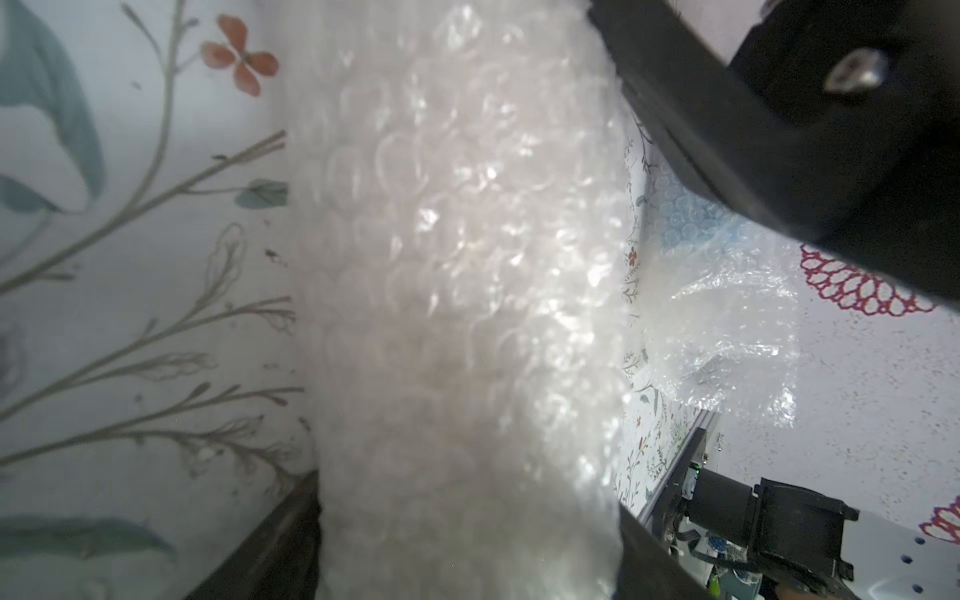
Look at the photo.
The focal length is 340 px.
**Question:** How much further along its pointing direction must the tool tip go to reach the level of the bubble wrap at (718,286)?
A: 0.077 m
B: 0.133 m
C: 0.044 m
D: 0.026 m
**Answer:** B: 0.133 m

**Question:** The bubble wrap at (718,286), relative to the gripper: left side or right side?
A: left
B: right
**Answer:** B: right

